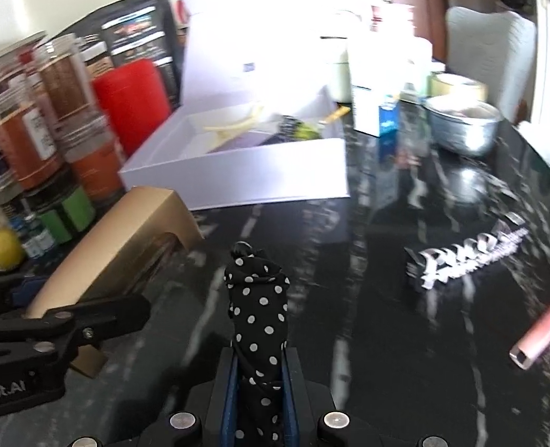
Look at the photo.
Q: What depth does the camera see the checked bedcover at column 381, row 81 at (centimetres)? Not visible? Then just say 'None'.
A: None
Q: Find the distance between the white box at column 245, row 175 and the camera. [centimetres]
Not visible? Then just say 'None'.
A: It's 29.8 cm away.
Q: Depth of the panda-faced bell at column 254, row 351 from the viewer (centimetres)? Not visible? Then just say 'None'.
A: None
